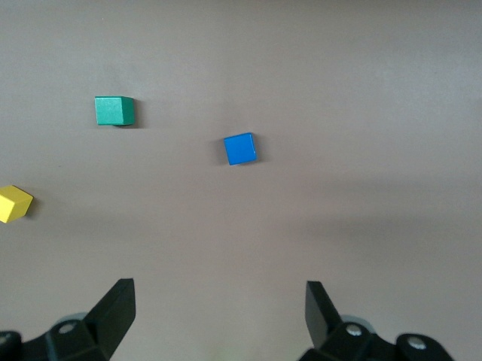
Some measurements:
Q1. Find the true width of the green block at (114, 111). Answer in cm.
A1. roughly 6.5 cm

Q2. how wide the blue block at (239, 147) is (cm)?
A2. The blue block at (239, 147): about 5.5 cm.

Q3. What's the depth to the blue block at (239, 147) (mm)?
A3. About 516 mm from the camera.

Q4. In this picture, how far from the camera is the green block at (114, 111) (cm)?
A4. Approximately 50.3 cm.

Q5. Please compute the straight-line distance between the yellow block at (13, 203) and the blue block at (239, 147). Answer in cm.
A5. Straight line: 44.7 cm.

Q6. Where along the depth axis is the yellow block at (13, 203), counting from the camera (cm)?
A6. Maybe 55.1 cm.

